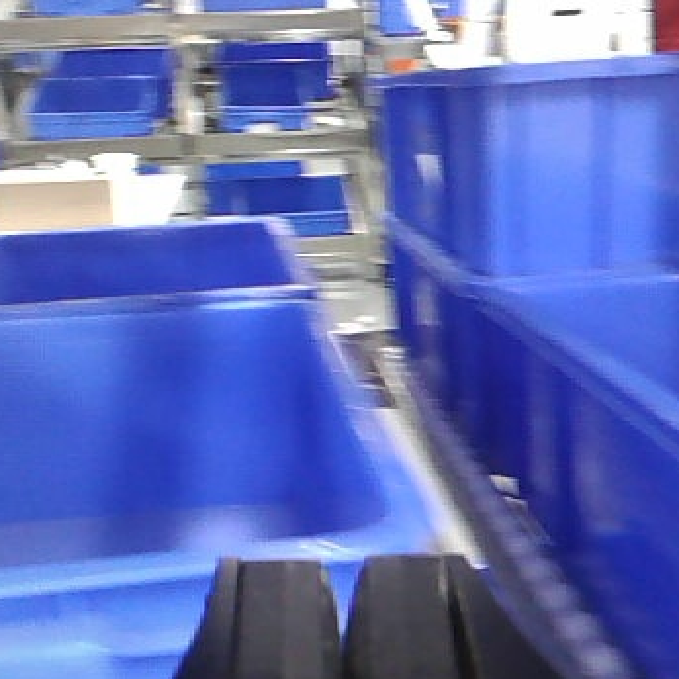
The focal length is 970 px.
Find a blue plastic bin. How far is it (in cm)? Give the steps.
Location: (543, 167)
Endpoints: (639, 58), (652, 261)
Size in pixels = sqrt((652 - 639)^2 + (261 - 58)^2) = 203 px
Actual size: about 15.2 cm
Distance from the camera = focal length * actual size / size in pixels = 970 * 15.2 / 203 = 72.6 cm
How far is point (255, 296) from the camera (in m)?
0.69
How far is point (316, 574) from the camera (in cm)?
10.8
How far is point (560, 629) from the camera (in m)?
0.59
